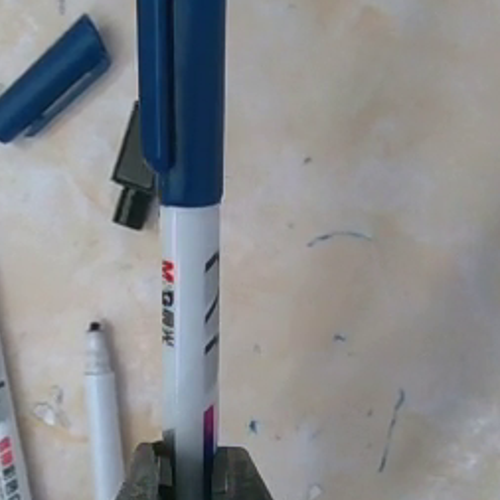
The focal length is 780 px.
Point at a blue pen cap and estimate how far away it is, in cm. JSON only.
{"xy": [78, 60], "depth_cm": 21.0}
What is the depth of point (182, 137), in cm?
11.6
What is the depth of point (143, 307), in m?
0.226
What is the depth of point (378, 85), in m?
0.206
